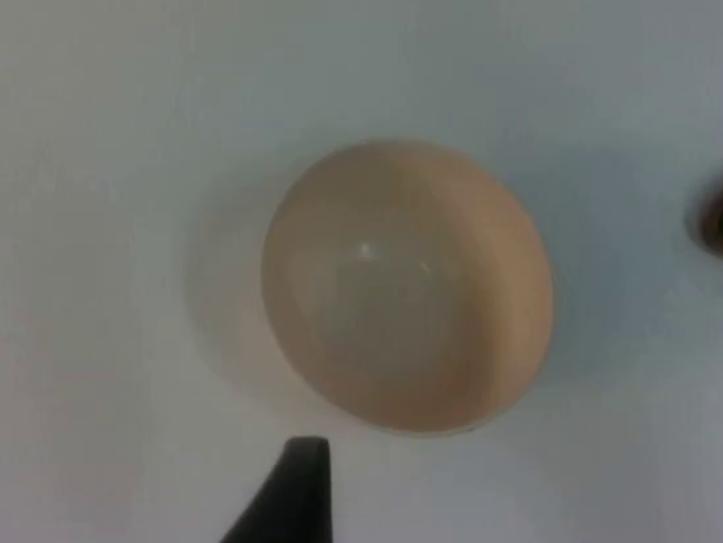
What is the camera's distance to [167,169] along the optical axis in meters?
0.44

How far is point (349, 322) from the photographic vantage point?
43.3cm

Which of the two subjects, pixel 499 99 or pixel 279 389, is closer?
pixel 279 389

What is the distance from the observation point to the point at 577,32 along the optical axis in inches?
21.90

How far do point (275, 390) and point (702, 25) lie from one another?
416 mm

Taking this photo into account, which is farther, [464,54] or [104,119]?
[464,54]

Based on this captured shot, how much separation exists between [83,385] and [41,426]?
0.03m

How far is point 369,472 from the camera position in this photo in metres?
0.41

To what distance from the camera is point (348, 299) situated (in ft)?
1.43

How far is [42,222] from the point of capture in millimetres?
409

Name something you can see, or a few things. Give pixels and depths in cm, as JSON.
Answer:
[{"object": "beige bowl", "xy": [403, 282], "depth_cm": 44.8}]

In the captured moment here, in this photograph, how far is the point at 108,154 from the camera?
43.2 cm

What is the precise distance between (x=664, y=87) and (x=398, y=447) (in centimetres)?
32.0

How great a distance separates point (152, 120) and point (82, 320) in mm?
120

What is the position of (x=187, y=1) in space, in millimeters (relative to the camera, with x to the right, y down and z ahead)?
(-103, -160, 480)

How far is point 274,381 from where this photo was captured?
413 mm

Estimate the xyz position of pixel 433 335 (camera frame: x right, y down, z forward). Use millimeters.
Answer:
(40, 35, 444)
